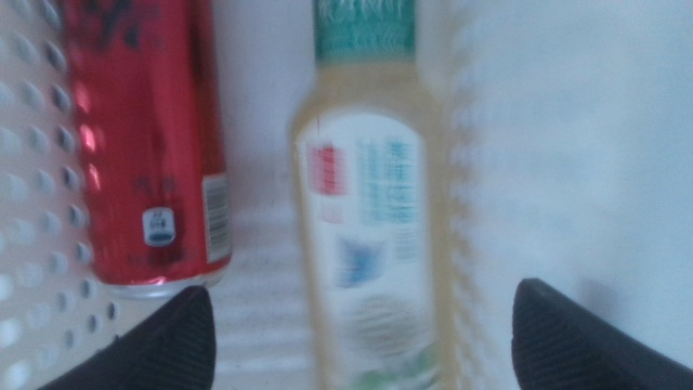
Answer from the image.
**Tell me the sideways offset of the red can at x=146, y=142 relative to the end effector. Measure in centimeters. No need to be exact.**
Left: 7 centimeters.

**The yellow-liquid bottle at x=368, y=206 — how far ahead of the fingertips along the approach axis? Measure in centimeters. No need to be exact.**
~5 centimeters.

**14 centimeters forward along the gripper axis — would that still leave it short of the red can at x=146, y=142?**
No.

